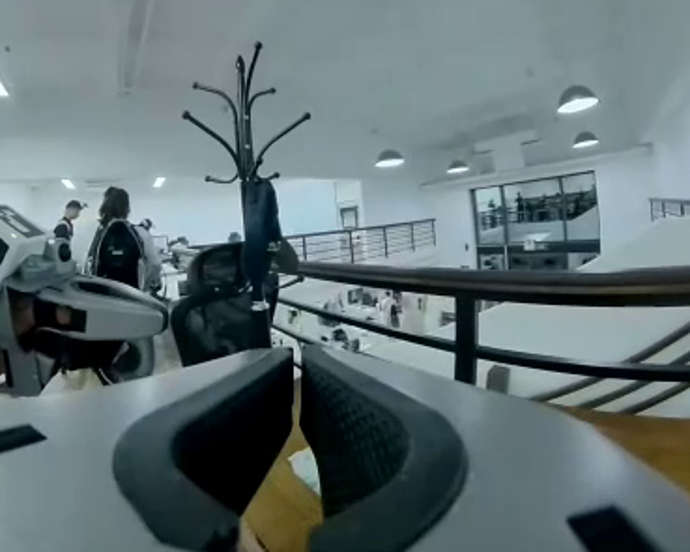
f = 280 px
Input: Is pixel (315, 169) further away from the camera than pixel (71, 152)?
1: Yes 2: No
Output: 1
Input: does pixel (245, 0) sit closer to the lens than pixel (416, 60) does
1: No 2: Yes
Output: 2
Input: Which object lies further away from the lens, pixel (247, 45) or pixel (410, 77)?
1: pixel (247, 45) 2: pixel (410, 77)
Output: 2
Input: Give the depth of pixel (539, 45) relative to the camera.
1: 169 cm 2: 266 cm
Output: 2
